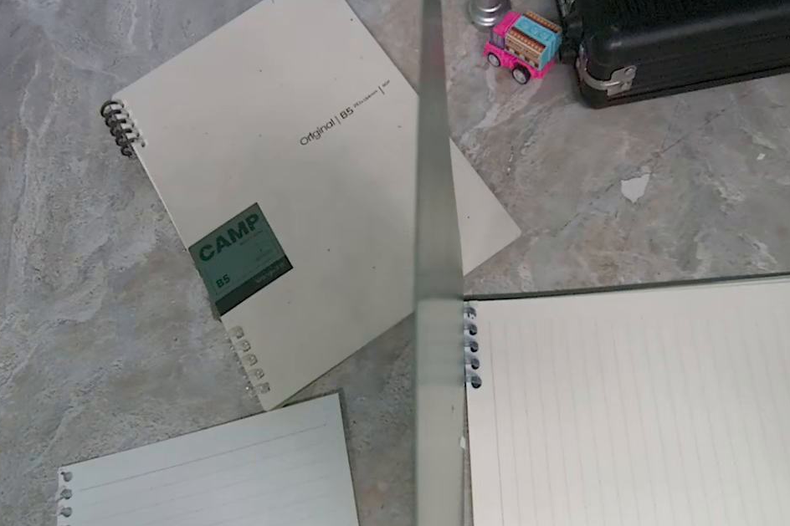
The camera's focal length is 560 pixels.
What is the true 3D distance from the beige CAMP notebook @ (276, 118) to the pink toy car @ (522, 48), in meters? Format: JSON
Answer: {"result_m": 0.177}
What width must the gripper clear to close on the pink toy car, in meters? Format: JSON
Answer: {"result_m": 0.047}
